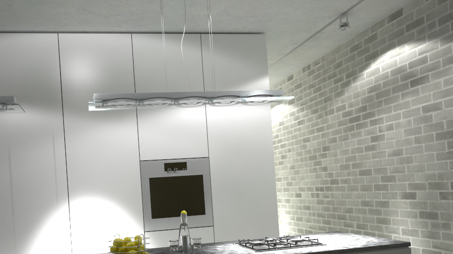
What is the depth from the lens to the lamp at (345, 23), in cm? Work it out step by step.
Edges: (344, 14), (344, 31)
Actual size parallel to the image plane ≈ 16.4 cm
Size in pixels = 31 - 14 = 17 px
Focal length ≈ 460 px
Depth = focal length × actual size / size in pixels = 460 × 16.4 / 17 = 443.8 cm
